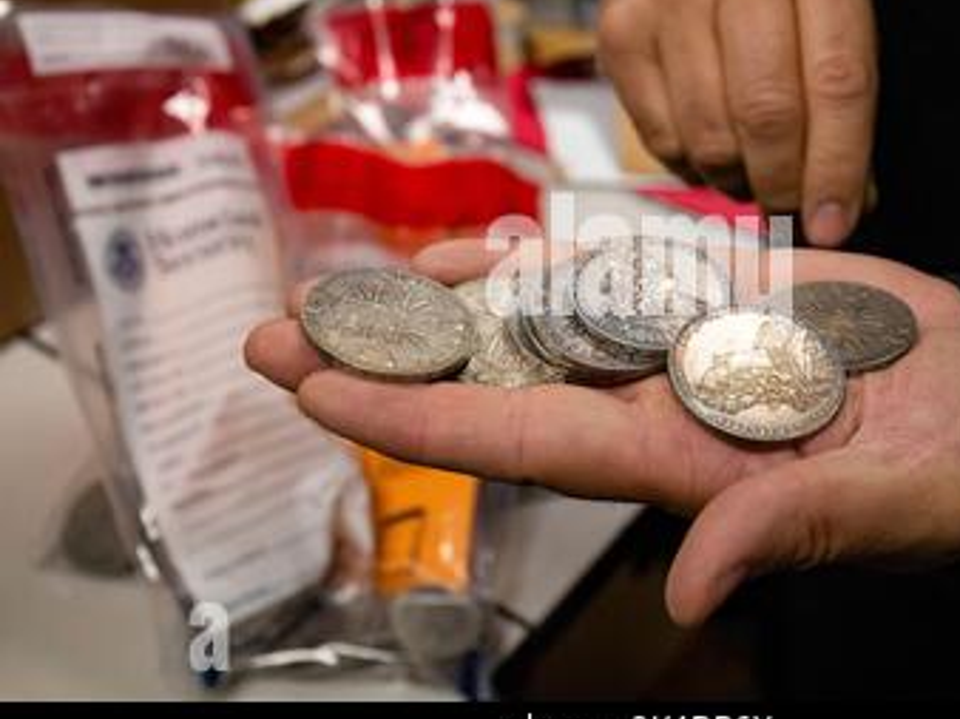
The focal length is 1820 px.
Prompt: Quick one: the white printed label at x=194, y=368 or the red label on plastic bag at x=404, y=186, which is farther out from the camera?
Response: Farther: the red label on plastic bag

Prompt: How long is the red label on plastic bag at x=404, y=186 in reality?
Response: It's about 0.109 m long.

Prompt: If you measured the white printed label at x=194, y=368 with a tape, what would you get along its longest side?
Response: Best guess, 0.171 m.

